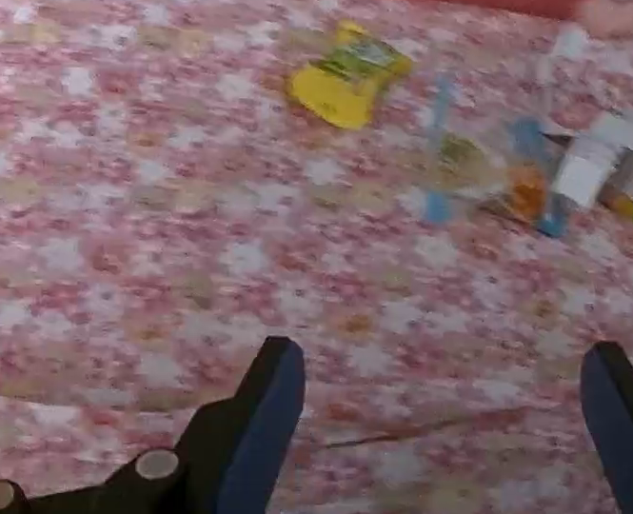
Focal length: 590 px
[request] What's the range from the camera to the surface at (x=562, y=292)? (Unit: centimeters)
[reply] Approximately 18.1 cm.
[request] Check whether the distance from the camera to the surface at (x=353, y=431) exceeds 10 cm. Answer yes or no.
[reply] Yes.
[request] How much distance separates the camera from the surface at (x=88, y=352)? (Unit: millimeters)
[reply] Approximately 161 mm.
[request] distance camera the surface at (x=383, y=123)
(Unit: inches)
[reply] Approximately 8.1 in.
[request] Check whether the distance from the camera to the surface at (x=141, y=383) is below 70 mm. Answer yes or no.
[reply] No.
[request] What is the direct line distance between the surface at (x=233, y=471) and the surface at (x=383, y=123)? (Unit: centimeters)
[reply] Approximately 15.1 cm.
